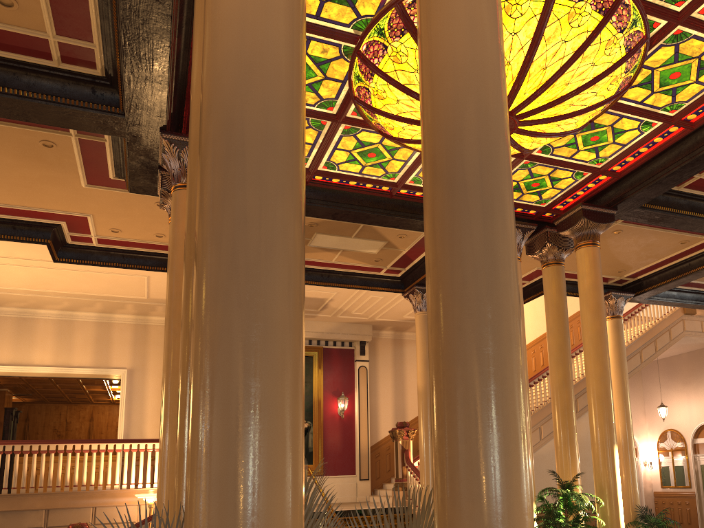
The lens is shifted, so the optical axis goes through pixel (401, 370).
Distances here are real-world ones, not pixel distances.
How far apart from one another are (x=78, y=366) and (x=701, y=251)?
13.8 m

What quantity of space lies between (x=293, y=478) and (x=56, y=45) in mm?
5857

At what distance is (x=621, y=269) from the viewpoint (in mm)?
12413

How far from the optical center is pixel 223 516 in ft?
5.43

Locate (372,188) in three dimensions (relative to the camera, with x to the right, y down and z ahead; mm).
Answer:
(-419, -2593, 8527)

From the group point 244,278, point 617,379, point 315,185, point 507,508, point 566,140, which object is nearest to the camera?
point 244,278

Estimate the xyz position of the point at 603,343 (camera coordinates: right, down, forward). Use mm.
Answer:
(2901, -384, 8478)

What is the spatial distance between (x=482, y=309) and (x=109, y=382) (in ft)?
50.2

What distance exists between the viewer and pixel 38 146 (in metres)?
7.21

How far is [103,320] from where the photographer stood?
14.5m

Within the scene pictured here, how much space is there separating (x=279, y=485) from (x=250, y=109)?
3.84ft

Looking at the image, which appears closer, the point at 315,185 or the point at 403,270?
the point at 315,185

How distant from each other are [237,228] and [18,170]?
25.3 ft

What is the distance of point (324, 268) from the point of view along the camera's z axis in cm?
1164

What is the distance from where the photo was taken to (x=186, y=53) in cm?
569

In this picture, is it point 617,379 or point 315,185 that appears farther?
point 617,379

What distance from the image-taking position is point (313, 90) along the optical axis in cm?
634

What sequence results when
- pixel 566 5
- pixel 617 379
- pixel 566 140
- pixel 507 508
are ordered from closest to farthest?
pixel 507 508 → pixel 566 5 → pixel 566 140 → pixel 617 379

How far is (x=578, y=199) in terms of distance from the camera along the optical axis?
9.10 meters

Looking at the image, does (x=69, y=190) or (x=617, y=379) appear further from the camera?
(x=617, y=379)

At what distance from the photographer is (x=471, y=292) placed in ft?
6.88

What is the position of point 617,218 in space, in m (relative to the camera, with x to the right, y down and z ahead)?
(3.31, -2.33, 9.16)

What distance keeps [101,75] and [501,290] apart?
18.9 ft
